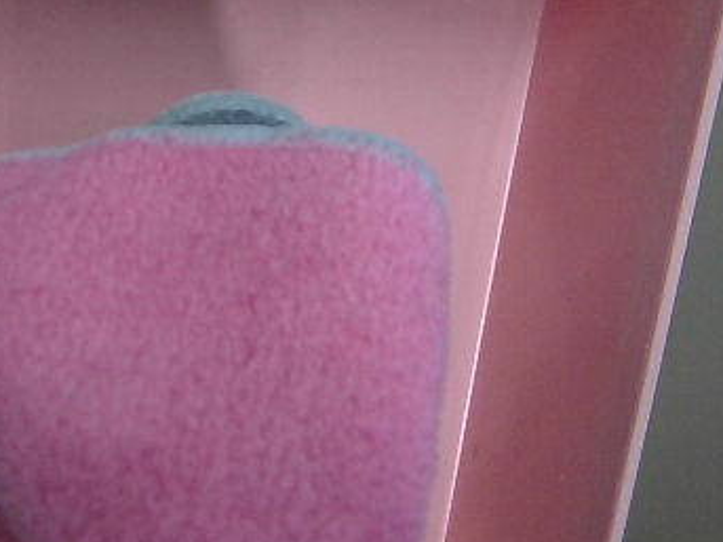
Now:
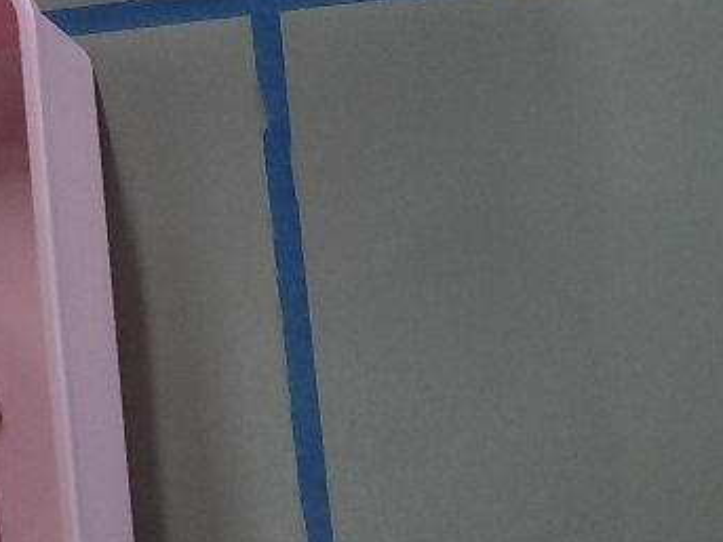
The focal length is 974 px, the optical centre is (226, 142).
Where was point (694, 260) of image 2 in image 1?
out of view
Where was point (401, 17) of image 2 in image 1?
out of view
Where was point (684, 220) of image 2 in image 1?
out of view
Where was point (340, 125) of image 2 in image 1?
out of view
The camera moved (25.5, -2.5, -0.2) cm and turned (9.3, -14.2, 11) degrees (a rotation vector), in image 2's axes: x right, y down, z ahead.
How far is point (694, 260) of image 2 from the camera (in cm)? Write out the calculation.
Same point in image 1: out of view, so can't triangulate
Estimated depth ≈ 33.5 cm
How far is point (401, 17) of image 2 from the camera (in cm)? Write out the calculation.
Same point in image 1: out of view, so can't triangulate
Estimated depth ≈ 34.2 cm
